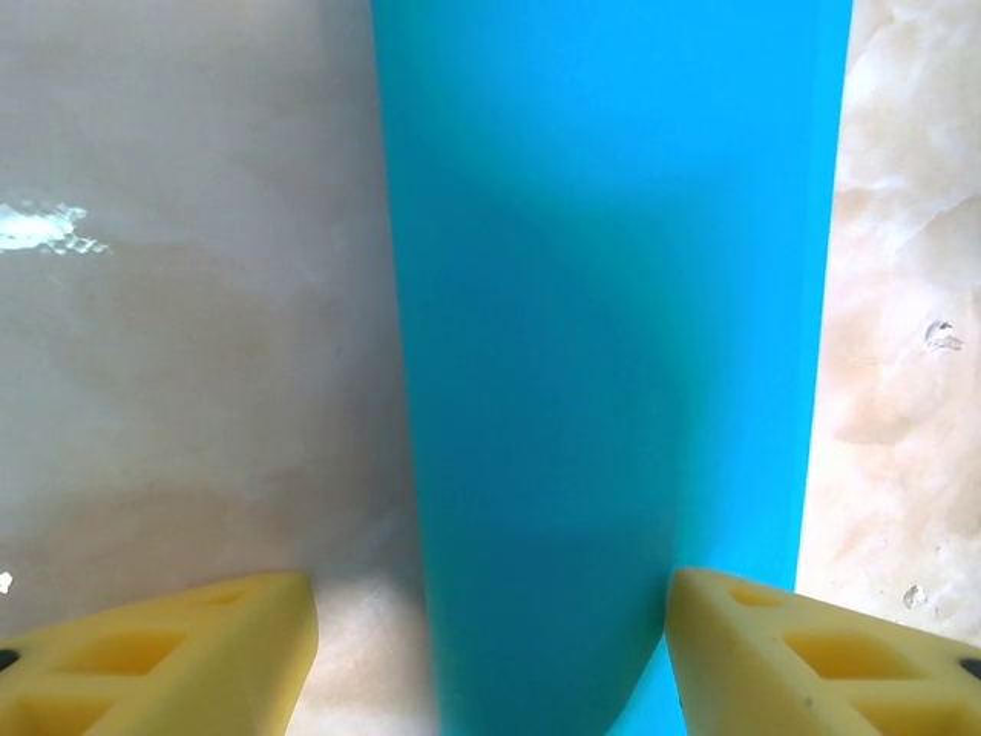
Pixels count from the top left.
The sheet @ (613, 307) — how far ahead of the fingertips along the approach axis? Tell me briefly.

1.8 cm more.

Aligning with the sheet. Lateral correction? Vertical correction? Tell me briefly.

1.9 cm right and 4.1 cm up, roughly.

